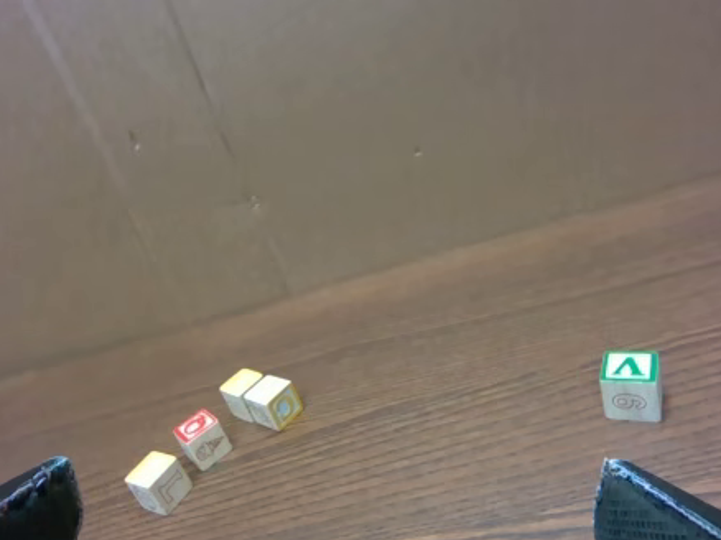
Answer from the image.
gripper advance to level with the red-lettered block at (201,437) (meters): 0.25
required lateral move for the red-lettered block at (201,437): left
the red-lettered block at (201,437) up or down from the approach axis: down
